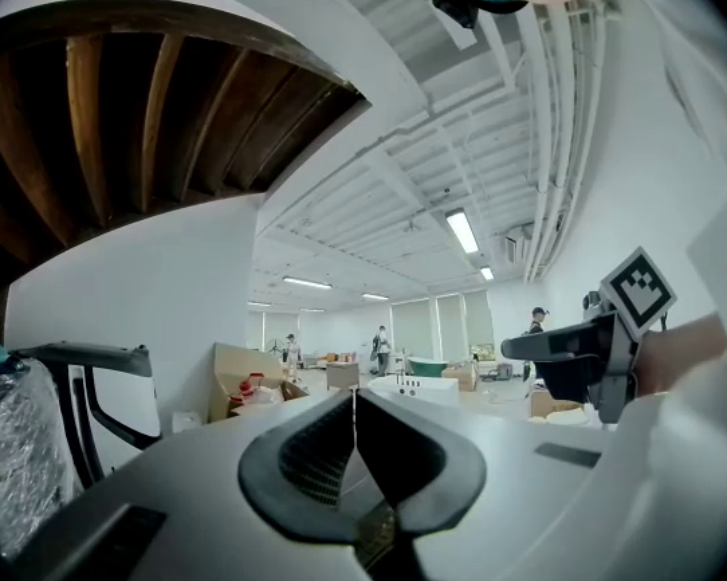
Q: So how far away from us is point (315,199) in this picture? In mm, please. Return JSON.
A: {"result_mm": 2023}
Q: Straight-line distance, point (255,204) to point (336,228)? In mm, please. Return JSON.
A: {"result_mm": 1177}
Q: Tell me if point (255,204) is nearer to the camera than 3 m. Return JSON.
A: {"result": true}
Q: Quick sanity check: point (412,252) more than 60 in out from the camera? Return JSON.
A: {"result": true}
